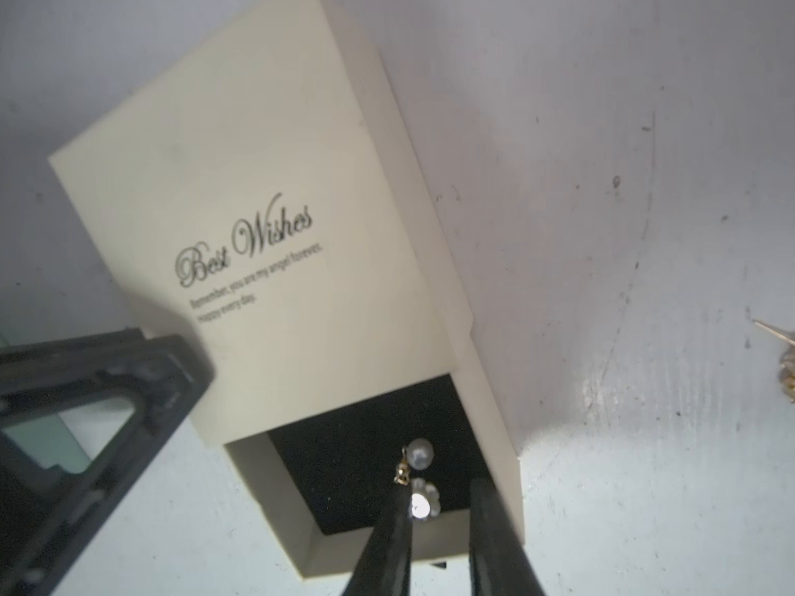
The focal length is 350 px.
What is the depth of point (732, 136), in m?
0.08
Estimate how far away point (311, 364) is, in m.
0.09
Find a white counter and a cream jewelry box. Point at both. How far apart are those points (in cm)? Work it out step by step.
White counter: at (651, 138), depth ≈ 8.7 cm
Cream jewelry box: at (246, 204), depth ≈ 7.9 cm
Difference across the image ≈ 10.0 cm
Depth difference = 8.7 - 7.9 = 0.8 cm
Distance = √(difference across the image² + depth difference²) = √(10.0² + 0.8²) = 10.0 cm
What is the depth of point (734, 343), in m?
0.10
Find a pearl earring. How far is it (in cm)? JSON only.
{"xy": [422, 503], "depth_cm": 11.8}
